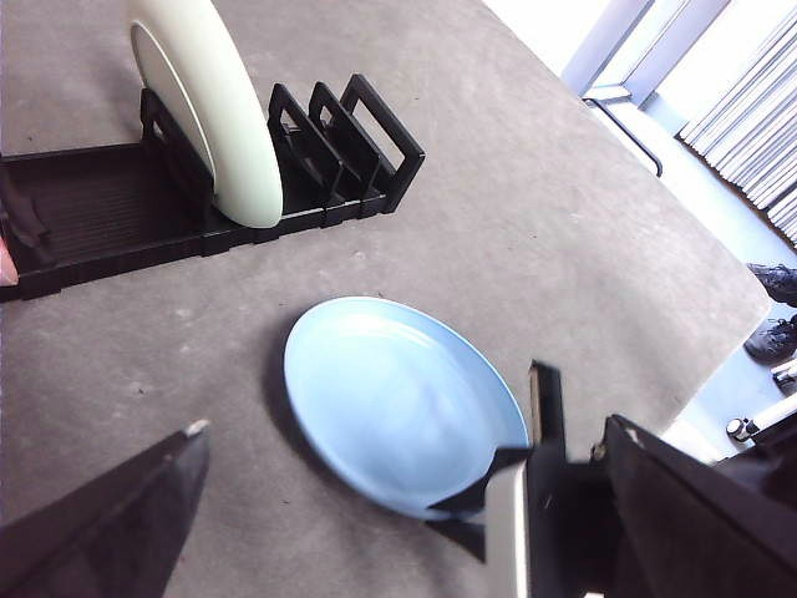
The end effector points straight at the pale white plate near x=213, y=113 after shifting 11.8 centimeters to the left and 5.6 centimeters up.
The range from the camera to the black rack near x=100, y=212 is 43.2 centimeters.
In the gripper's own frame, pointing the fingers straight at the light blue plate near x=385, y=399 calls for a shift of 1.9 centimeters to the left and 15.9 centimeters down.
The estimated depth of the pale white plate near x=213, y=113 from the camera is 34.1 centimeters.
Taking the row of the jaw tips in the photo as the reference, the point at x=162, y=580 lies below it.
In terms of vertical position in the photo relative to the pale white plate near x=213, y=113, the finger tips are further down.
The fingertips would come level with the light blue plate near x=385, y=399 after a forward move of 28.5 centimeters.
